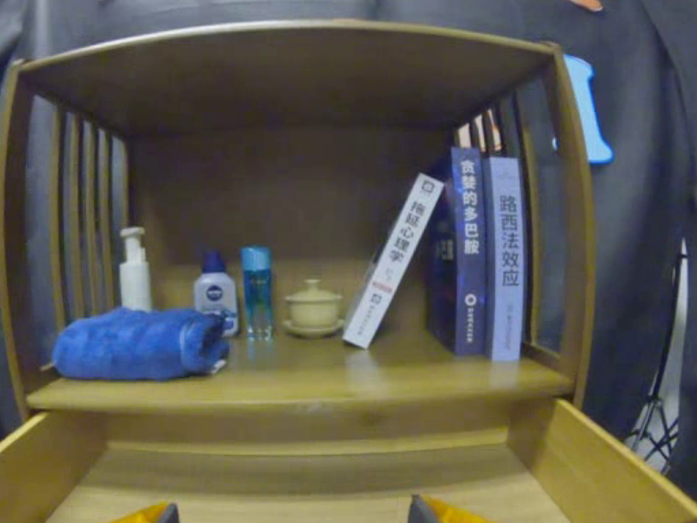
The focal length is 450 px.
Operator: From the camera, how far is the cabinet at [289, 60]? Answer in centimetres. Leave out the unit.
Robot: 43.3
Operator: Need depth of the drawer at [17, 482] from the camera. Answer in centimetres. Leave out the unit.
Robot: 25.2
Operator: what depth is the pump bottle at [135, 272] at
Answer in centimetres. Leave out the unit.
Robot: 56.9
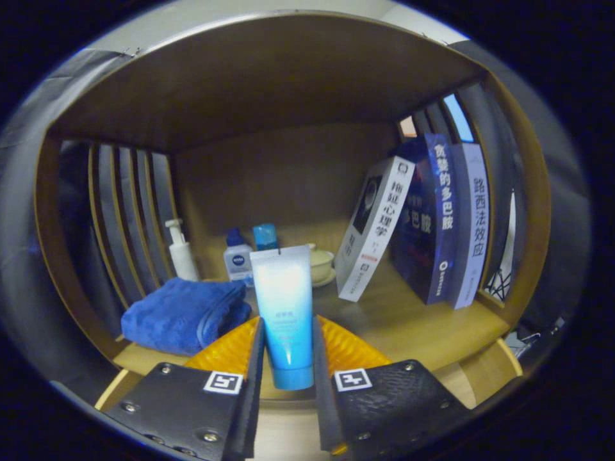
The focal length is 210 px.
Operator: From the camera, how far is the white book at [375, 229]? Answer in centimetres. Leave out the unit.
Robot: 28.0
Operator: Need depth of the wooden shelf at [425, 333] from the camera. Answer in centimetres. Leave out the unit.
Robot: 20.1
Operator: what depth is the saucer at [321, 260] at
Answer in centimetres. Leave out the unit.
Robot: 36.0
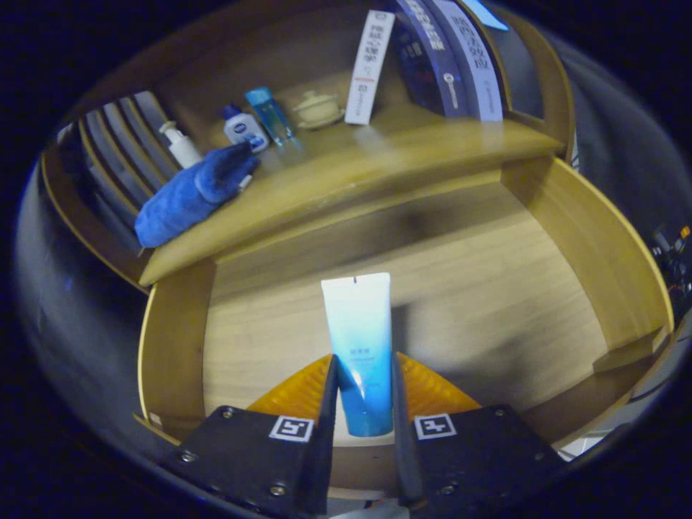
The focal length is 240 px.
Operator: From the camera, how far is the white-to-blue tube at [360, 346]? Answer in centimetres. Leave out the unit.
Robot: 12.5
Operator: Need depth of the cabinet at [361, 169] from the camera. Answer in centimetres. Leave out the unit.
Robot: 19.0
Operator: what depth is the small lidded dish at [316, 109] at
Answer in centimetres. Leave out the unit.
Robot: 30.7
